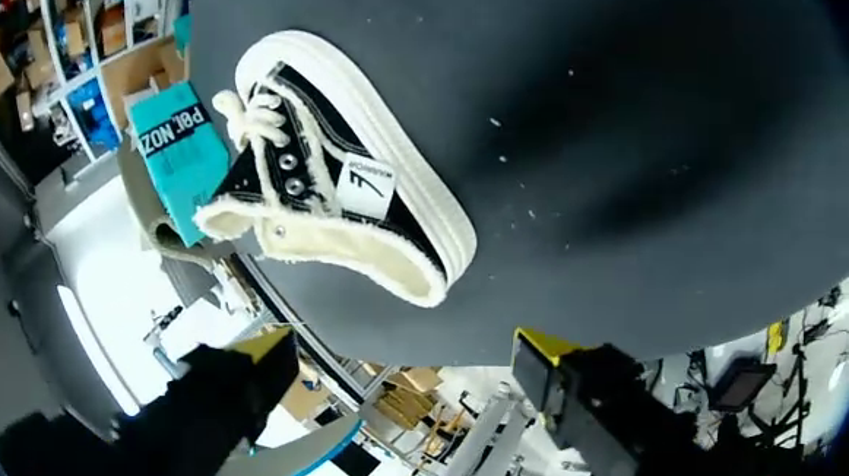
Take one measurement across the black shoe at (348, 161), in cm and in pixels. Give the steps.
Physical span ≈ 13.8 cm
Edge pixels: (315, 261), (373, 87)
Span in pixels = √((373 − 315)² + (261 − 87)²) = 183 px
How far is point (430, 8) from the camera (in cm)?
14.5
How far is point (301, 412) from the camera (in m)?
1.516
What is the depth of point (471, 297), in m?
0.261
